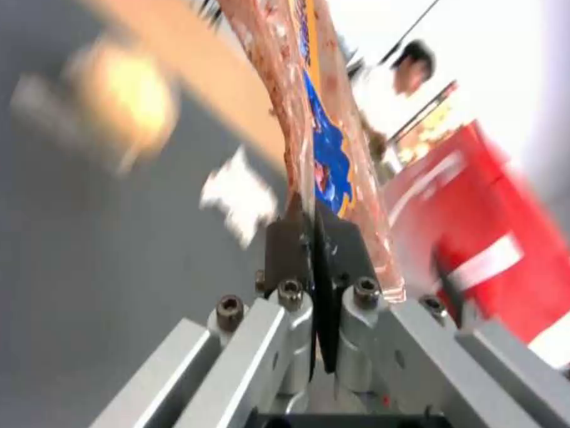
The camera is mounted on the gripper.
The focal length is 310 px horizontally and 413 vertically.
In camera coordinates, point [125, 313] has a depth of 23 centimetres.
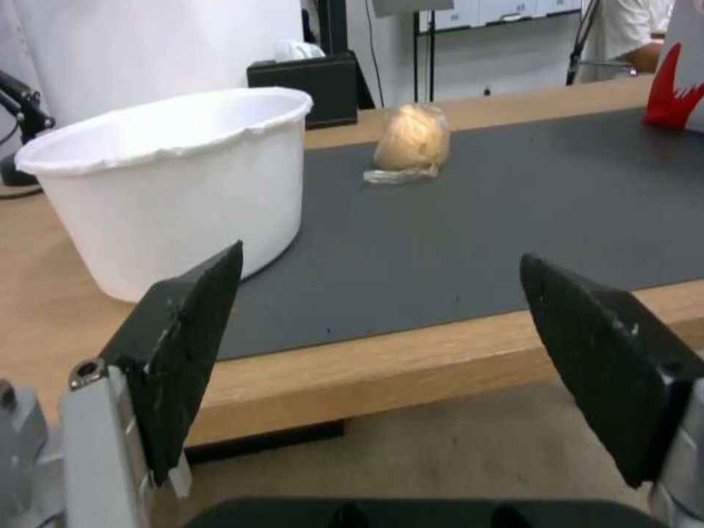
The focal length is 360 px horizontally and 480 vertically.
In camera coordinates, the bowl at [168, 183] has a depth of 23 centimetres.
